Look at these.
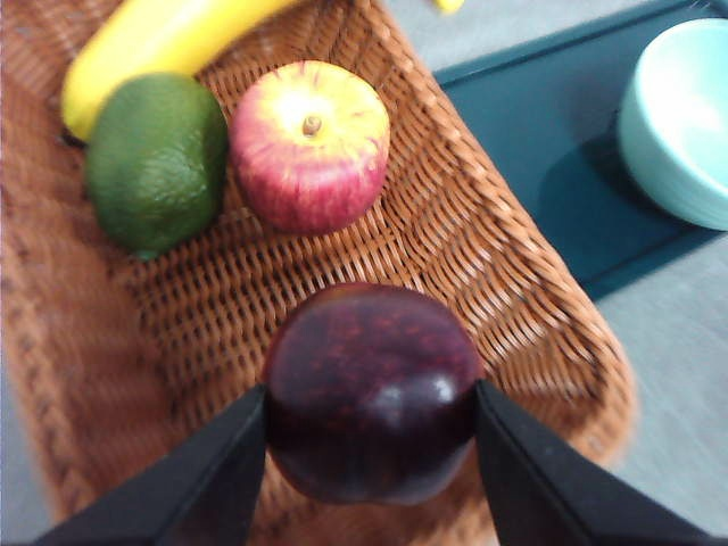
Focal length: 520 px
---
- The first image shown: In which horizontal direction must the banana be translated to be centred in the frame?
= right
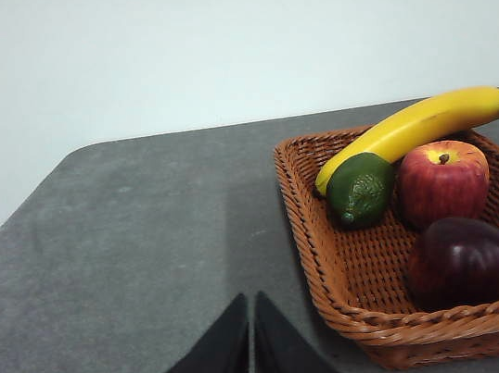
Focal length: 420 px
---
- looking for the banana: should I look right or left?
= right
